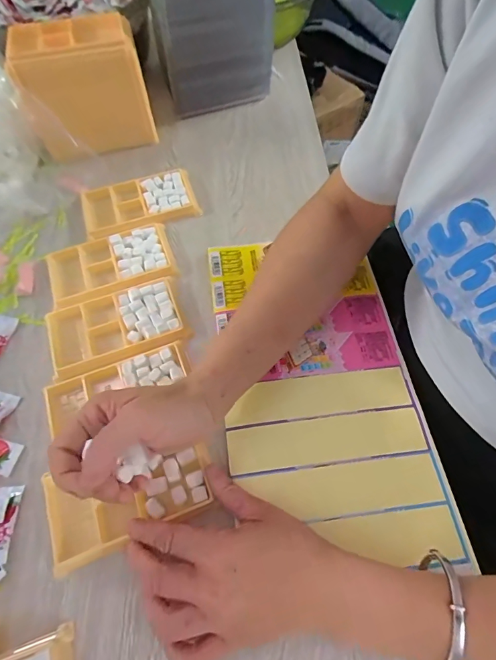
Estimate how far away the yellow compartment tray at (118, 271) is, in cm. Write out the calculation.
Opposite edges: (49, 282), (170, 246)
Physical size ≈ 13.9 cm
Size in pixels = √((170 - 49)² + (282 - 246)²) = 126 px
Focal length ≈ 390 px
Depth = focal length × physical size / size in pixels = 390 × 13.9 / 126 = 43.0 cm
